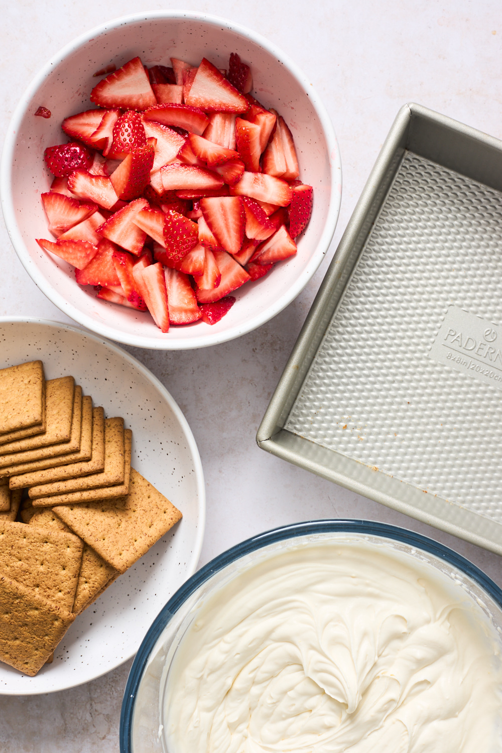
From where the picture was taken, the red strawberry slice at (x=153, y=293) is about 490 millimetres away.
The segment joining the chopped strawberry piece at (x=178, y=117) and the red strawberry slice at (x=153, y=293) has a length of 102 millimetres.
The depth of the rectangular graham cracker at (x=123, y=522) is 522 millimetres.
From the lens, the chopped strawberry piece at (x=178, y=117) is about 483 millimetres away.
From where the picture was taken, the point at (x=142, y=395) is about 536 millimetres away.
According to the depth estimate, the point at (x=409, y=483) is 528 millimetres from the camera.
